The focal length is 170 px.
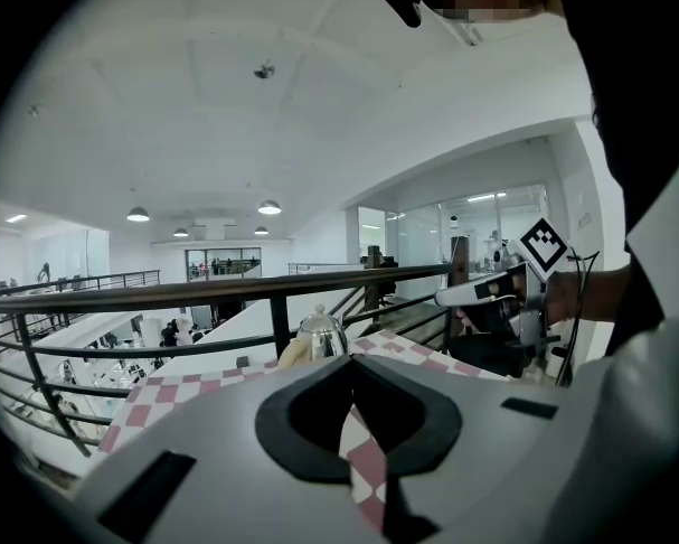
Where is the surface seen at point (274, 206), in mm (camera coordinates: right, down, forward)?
(-1493, -1492, 3602)

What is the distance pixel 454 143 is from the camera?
1194mm

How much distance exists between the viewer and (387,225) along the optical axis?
4438mm

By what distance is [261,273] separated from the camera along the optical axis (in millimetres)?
6428

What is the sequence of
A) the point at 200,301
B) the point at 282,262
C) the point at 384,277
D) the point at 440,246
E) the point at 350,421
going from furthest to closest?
the point at 282,262 → the point at 440,246 → the point at 384,277 → the point at 200,301 → the point at 350,421

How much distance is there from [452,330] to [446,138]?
76.08 inches

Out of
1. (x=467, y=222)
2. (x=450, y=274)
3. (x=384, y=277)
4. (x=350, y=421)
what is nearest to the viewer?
(x=350, y=421)

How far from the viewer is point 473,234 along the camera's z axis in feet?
9.39

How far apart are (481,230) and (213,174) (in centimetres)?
629.6

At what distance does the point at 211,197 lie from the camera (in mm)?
4197

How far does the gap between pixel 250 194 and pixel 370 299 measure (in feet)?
14.98

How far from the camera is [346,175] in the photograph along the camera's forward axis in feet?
9.20

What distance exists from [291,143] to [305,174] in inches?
42.65

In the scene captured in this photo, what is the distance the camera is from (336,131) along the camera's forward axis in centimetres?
261.8

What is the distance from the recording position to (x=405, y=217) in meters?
4.29

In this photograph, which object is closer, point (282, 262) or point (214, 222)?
point (214, 222)

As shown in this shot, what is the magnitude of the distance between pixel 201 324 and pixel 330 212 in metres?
6.12

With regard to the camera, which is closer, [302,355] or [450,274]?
[302,355]

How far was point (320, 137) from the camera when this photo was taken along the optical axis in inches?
107.47

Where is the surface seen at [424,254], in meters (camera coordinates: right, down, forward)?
(2.127, -0.432, 3.929)

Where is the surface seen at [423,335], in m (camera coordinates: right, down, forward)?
(1.211, 0.928, 2.217)

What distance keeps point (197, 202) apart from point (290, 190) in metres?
2.95

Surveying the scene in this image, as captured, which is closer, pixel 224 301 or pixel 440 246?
pixel 224 301
